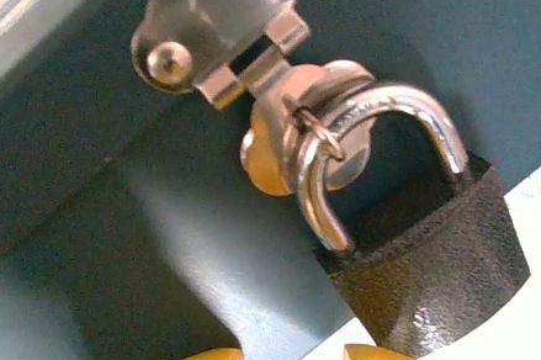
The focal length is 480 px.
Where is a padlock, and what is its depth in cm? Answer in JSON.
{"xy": [431, 261], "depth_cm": 7.8}
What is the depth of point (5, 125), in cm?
6.4
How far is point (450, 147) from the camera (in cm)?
7.6
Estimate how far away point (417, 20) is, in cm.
7.4
